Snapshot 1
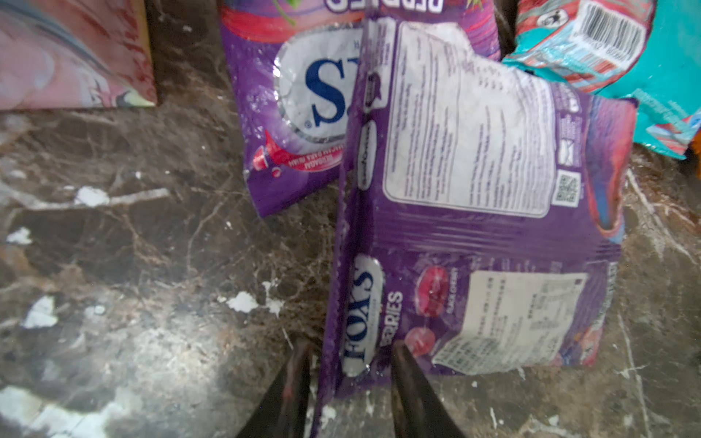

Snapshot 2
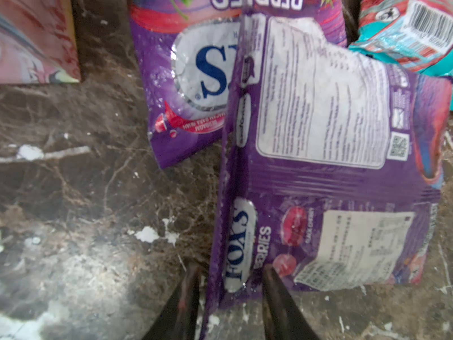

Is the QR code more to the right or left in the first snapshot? Right
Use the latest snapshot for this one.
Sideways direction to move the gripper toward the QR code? Right
